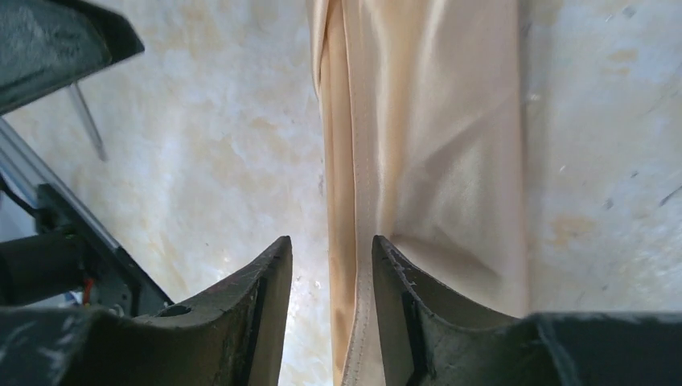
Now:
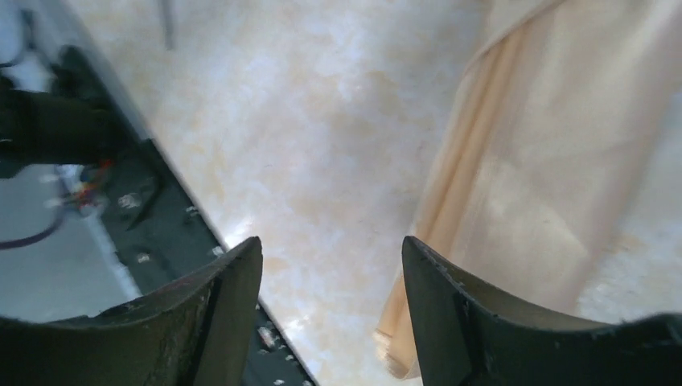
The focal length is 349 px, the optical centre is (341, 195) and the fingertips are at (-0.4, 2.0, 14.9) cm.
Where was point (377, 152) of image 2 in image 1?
[286, 201]
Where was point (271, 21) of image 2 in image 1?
[163, 105]
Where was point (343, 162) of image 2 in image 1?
[262, 221]
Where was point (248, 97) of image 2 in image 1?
[172, 184]
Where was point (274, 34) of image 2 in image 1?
[169, 116]
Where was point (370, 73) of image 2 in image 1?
[252, 123]
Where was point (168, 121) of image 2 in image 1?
[125, 227]
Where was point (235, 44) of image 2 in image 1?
[146, 138]
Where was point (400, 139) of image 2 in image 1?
[301, 181]
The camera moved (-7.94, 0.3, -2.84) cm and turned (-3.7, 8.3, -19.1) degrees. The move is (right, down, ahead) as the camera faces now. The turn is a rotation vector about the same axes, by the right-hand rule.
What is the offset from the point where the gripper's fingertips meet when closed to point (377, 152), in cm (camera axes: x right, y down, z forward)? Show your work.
Same point in image 1: (286, 201)
Lens distortion: small
With the camera's turn undone = (286, 201) rotated by (3.7, -8.3, 19.1) degrees = (238, 151)
Disparity in x = 238 - 377 = -139 px
Pixels from centre = 238 - 341 = -103 px
Depth = (focal length × move right - pixels from centre × move ahead) / disparity = (349 × (-7.94) - (-103) × (-2.84)) / (-139) = (-2771.06 - 292.52) / (-139) = -3063.58 / (-139) = 22.0 cm
Right of the camera = (x - centre x) × depth / focal length = (377 - 341) × 22.0 / 349 = 2.3 cm
Down from the camera = (y - centre y) × depth / focal length = (152 - 195) × 22.0 / 349 = -2.7 cm
From the fingertips = (right, down, depth) - fingertips = (2.3, -2.7, 22.0) - (-0.4, 2.0, 14.9) = (2.7, -4.7, 7.1) cm
If I closed now, would that point be between the fingertips? no
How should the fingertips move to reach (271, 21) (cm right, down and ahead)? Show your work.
Same point in image 1: (163, 105)
Lens distortion: small
With the camera's turn undone = (163, 105) rotated by (3.7, -8.3, 19.1) degrees = (138, 3)
Disparity in x = 138 - 271 = -133 px
Pixels from centre = 138 - 341 = -203 px
Depth = (focal length × move right - pixels from centre × move ahead) / disparity = (349 × (-7.94) - (-203) × (-2.84)) / (-133) = (-2771.06 - 576.52) / (-133) = -3347.58 / (-133) = 25.2 cm
Right of the camera = (x - centre x) × depth / focal length = (271 - 341) × 25.2 / 349 = -5.1 cm
Down from the camera = (y - centre y) × depth / focal length = (21 - 195) × 25.2 / 349 = -12.6 cm
From the fingertips = (right, down, depth) - fingertips = (-5.1, -12.6, 25.2) - (-0.4, 2.0, 14.9) = (-4.7, -14.6, 10.3) cm
If I closed now, would that point be between the fingertips? no
